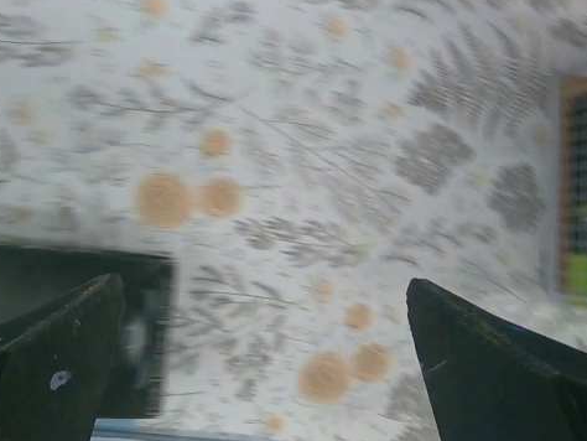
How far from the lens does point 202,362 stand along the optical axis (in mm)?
347

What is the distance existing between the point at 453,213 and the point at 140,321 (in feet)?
0.878

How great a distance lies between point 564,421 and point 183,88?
0.321 m

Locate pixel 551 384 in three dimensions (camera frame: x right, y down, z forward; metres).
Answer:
(0.040, 0.026, 0.076)

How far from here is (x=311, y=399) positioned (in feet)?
1.221

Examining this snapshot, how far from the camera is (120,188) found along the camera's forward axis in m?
0.331

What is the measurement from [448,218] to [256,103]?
0.606ft

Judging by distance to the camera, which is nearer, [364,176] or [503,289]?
[364,176]

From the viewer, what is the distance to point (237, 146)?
356 millimetres

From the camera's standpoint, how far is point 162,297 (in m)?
0.285

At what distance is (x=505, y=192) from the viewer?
42.9 centimetres

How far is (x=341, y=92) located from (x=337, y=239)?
4.51 inches

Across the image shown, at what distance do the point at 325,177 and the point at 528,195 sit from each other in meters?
0.191

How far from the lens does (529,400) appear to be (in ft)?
0.271

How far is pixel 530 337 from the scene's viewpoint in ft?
0.322

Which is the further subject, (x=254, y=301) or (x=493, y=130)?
(x=493, y=130)

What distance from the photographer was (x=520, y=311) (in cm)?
43.3

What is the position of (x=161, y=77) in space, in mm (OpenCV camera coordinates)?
(-93, -101, 340)

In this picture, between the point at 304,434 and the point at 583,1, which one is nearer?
the point at 304,434

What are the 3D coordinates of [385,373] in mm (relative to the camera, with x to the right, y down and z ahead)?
(74, 123, 392)

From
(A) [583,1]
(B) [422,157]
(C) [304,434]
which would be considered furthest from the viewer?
(A) [583,1]

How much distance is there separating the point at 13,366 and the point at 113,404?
0.214m

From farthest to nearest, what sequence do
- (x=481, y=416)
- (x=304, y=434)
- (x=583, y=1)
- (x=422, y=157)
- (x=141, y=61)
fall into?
(x=583, y=1) > (x=422, y=157) > (x=304, y=434) > (x=141, y=61) > (x=481, y=416)
